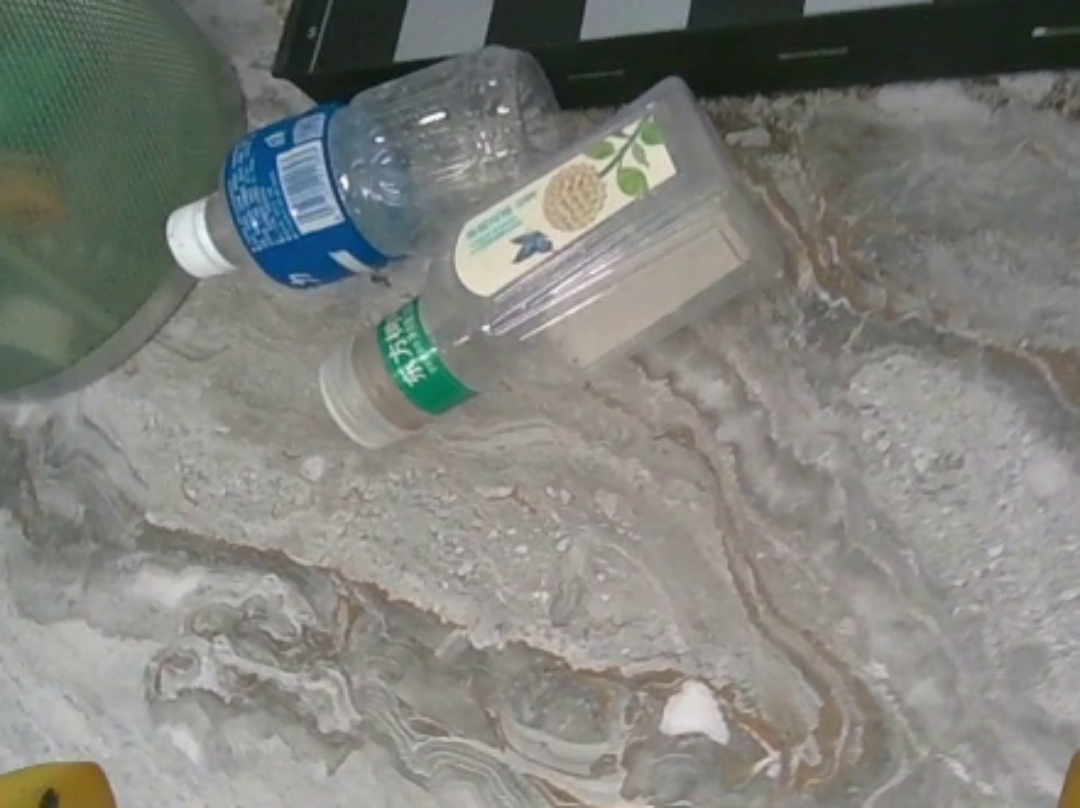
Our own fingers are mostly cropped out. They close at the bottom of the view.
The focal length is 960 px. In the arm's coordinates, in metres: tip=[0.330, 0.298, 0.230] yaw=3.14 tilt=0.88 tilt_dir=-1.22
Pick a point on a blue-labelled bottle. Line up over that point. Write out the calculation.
Blue-labelled bottle: pixel (361, 160)
Where the gripper would land: (875, 802)
Gap right in the image ≈ -0.139 m
Gap up in the image ≈ 0.215 m
Image right, in the arm's axes = (cos(yaw), sin(yaw)) = (cos(3.14), sin(3.14)) = (-1.000, 0.002)
Image up, in the arm's axes = (-sin(yaw), cos(yaw)) = (-0.002, -1.000)
Move = gap right × image right + gap up × image up = -0.139 × (-1.000, 0.002) + 0.215 × (-0.002, -1.000) = (0.139, -0.215) m
Goal = tip + move = (0.330, 0.298) + (0.139, -0.215) = (0.469, 0.083) m
Length of the move = √(0.139² + (-0.215)²) = 0.256 m
Lined up before moving (within 0.02 m)? 0.256 ≥ 0.02, so no
